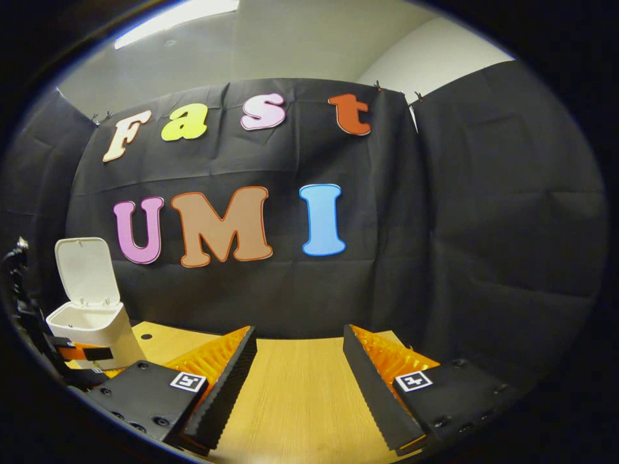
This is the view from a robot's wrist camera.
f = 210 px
Q: How far is the spot at pixel (342,392) away from the spot at pixel (315,357)? I need it in m.
A: 0.194 metres
Q: Is the spot at pixel (342,392) or is the spot at pixel (285,245) the farther one from the camera?
A: the spot at pixel (285,245)
Q: Tell me the distance from the viewpoint to the spot at pixel (365,324). I need it in m.
A: 0.734 metres
Q: What is the depth value of the spot at pixel (362,97)? I need it in m.
A: 0.783 metres
Q: How far into the scene is the spot at pixel (180,164), counting from the camera? I need it in m.
A: 0.691 metres
Q: Work out how far the spot at pixel (315,357) is from the camera's viewpoint. I need it in m.
A: 0.545 metres
Q: distance the spot at pixel (285,245) and the spot at pixel (180,164)
I need it in m.
A: 0.559 metres
Q: Distance, the spot at pixel (231,140) to the spot at pixel (365,324)? I need it in m.
A: 0.967 metres
